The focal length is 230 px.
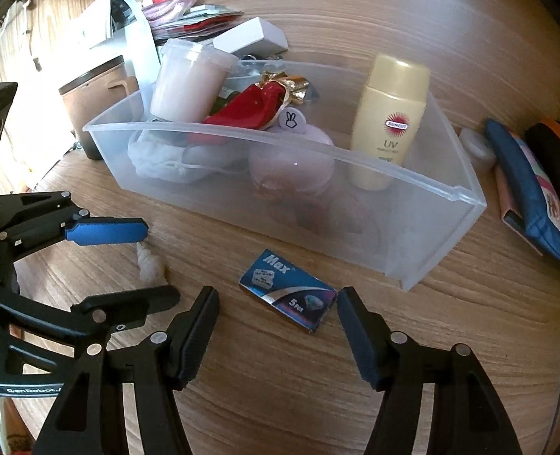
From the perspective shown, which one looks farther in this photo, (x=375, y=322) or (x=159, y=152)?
(x=159, y=152)

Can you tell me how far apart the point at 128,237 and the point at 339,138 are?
0.695 feet

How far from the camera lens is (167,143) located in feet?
0.366

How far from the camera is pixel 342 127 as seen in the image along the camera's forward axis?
22.2cm

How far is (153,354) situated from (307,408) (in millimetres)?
76

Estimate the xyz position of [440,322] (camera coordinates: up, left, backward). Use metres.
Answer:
(-0.058, -0.099, -0.110)

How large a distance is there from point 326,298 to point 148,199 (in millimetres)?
159

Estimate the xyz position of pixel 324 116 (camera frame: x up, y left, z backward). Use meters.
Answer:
(0.115, -0.047, -0.221)

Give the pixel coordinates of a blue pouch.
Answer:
[530, 194]

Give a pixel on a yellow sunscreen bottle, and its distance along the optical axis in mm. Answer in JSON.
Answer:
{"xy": [388, 122], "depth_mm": 123}

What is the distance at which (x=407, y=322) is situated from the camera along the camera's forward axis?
4.43 inches

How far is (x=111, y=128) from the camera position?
0.379ft

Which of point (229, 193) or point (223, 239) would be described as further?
point (223, 239)

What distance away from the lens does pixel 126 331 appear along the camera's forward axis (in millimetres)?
107

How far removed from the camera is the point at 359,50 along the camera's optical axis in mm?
229

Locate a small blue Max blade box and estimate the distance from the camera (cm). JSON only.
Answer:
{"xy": [287, 291], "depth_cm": 12.0}

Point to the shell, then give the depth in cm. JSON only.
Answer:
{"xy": [150, 264], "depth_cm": 12.3}

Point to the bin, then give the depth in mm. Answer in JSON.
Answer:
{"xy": [447, 194], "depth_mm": 70}

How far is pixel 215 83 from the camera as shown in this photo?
0.151 meters

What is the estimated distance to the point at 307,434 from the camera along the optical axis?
78 millimetres

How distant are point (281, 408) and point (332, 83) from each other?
0.827 ft

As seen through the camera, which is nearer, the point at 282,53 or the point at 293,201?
the point at 293,201
